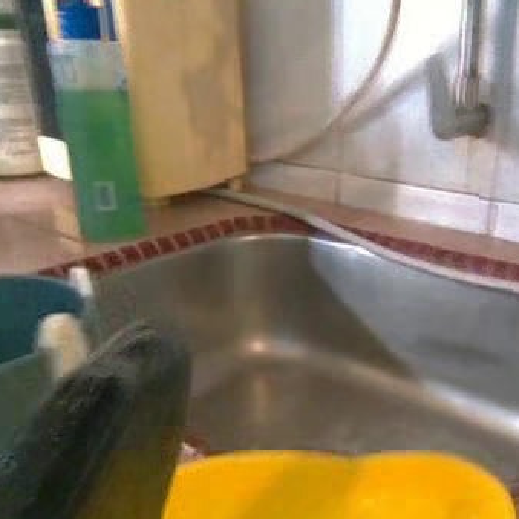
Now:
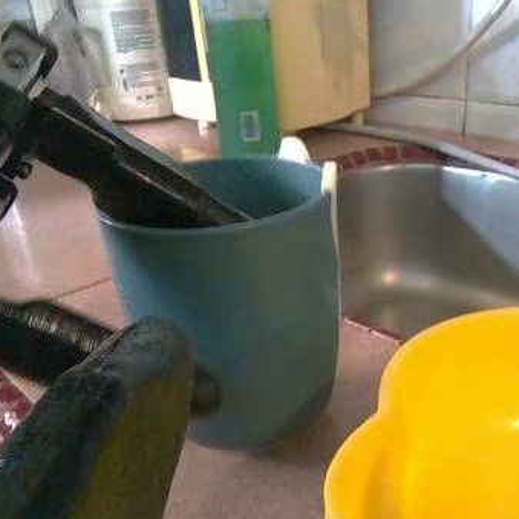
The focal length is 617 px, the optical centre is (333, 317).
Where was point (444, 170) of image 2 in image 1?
[311, 242]
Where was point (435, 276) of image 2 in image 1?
[306, 345]
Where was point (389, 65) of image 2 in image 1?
[264, 133]
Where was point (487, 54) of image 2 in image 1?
[356, 129]
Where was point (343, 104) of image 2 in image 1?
[216, 172]
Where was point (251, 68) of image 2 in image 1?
[106, 138]
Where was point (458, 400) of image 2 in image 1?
out of view
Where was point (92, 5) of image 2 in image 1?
out of view
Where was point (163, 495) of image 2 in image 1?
on the gripper
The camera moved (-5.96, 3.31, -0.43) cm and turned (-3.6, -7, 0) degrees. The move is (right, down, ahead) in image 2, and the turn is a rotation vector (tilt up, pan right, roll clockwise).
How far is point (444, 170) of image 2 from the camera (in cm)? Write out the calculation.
In image 1: (311, 242)
Lens distortion: small
Without the rotation = (311, 242) rotated by (3.6, 7, 0) degrees = (387, 202)
Shift in x = 387 - 444 = -57 px
Pixels from centre = 387 - 333 = 54 px
Depth = (focal length * move right - pixels from centre * move ahead) / shift = (617 * (-5.96) - 54 * (-0.43)) / (-57) = (-3677.32 - (-23.22)) / (-57) = -3654.1 / (-57) = 64.1 cm
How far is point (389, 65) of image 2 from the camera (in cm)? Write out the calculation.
In image 1: (264, 133)
Lens distortion: small
Without the rotation = (264, 133) rotated by (3.6, 7, 0) degrees = (339, 91)
Shift in x = 339 - 389 = -50 px
Pixels from centre = 339 - 333 = 6 px
Depth = (focal length * move right - pixels from centre * move ahead) / shift = (617 * (-5.96) - 6 * (-0.43)) / (-50) = (-3677.32 - (-2.58)) / (-50) = -3674.74 / (-50) = 73.5 cm
